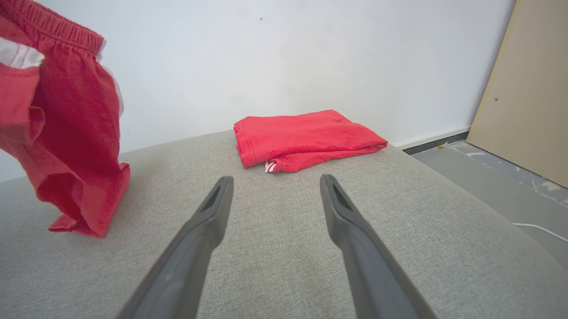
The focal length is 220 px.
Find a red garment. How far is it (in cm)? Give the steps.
Position in the image: (296, 142)
Endpoints: (236, 147), (377, 135)
Size in pixels = √((377 − 236)² + (147 − 135)²) = 142 px
Real size ≈ 21.3 cm
Depth = focal length × real size ÷ size in pixels = 220 × 21.3 ÷ 142 = 33.0 cm
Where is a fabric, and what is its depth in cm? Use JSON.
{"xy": [484, 274], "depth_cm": 17.2}
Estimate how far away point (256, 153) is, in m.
0.294
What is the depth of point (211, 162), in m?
0.325
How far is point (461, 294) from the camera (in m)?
0.161
